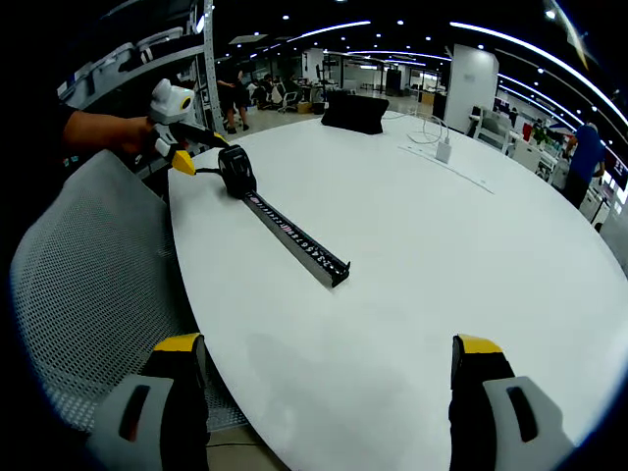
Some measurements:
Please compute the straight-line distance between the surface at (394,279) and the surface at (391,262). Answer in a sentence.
The surface at (394,279) and the surface at (391,262) sit about 2.4 cm from each other.
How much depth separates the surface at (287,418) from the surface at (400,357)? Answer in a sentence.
The camera's distance to the surface at (400,357) is greater than its distance to the surface at (287,418) by 3.7 cm.
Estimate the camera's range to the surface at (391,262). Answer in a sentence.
From the lens, the surface at (391,262) is about 24.1 cm away.
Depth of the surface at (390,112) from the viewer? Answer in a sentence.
In camera coordinates, the surface at (390,112) has a depth of 100.5 cm.
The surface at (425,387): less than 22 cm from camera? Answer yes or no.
Yes.
